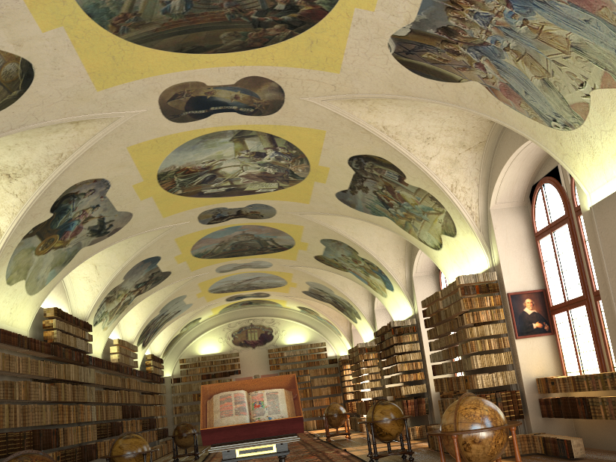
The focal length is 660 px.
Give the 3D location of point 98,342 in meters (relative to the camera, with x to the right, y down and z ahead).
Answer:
(-7.46, 3.95, 23.65)

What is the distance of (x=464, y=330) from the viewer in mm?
14334

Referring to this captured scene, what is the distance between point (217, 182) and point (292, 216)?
157 inches

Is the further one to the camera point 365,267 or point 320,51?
point 365,267

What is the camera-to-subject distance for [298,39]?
10976mm

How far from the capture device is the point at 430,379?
21488 mm

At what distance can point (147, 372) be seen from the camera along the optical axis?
32448 millimetres

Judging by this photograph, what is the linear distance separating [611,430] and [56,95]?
1152cm

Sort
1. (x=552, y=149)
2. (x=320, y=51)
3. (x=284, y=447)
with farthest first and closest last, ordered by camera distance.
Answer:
(x=320, y=51) → (x=552, y=149) → (x=284, y=447)

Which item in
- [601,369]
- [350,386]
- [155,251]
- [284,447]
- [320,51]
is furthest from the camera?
[350,386]

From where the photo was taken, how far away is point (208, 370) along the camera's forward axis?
37.7m

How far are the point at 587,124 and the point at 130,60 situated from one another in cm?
720

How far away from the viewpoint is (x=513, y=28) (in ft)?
30.0

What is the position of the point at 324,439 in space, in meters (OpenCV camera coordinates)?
(0.67, 8.67, 27.42)

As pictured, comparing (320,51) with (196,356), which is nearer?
(320,51)

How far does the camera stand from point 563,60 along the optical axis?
29.6ft

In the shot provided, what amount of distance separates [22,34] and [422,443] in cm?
1510

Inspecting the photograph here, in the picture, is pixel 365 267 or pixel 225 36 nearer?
pixel 225 36

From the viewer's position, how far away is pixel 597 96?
29.6ft

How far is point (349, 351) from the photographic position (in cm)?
3234

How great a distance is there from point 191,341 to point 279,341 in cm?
511

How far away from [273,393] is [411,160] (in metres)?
7.42

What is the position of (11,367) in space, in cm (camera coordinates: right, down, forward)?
(-620, 286, 1394)
